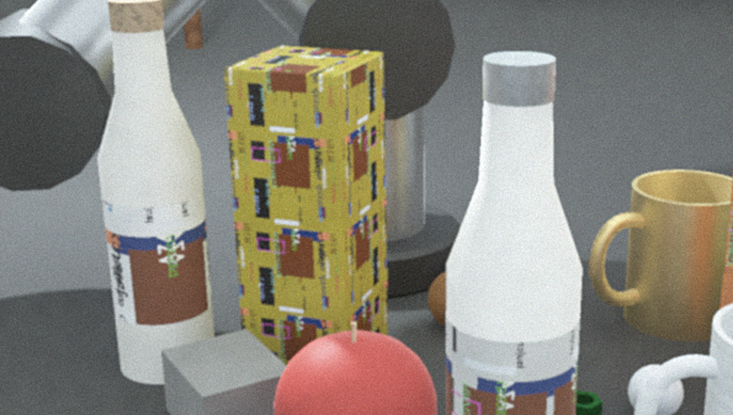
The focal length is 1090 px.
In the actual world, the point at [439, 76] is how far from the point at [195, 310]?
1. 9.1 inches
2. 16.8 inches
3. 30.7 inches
1.
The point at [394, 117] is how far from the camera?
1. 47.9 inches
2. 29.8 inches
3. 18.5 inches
2.
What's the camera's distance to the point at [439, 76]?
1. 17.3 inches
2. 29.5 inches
2.
